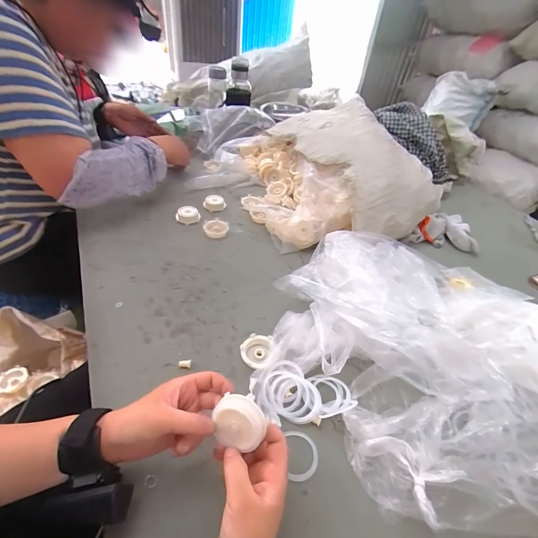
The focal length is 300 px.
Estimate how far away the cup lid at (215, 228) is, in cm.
68.3
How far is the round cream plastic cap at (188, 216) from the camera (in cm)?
69.8
